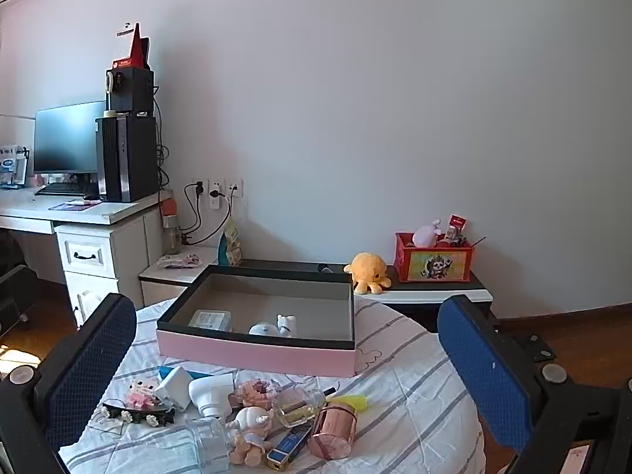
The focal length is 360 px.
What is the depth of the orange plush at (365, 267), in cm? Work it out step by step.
Actual span ≈ 18.0 cm
Edges: (358, 253), (378, 293)
Span in the image = √((378 − 358)² + (293 − 253)²) = 45 px
Depth = focal length × actual span / span in the image = 360 × 18.0 / 45 = 144.0 cm
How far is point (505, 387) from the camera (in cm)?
6.5
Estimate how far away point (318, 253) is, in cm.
172.1
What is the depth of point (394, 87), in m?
1.563
